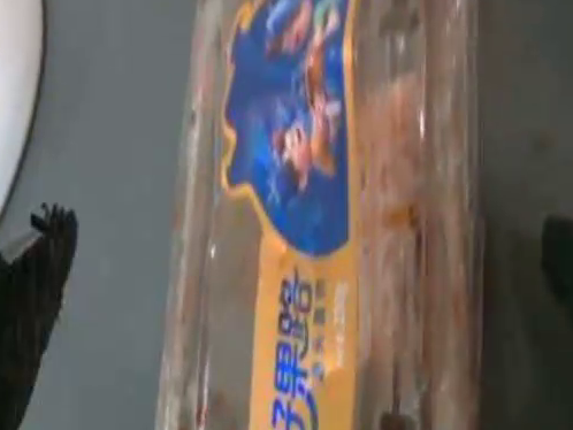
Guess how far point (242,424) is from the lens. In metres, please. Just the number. 0.143
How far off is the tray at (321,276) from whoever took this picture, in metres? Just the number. 0.136
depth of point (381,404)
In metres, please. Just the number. 0.125
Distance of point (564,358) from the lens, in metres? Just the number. 0.147
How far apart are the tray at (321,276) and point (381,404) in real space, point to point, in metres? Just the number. 0.027
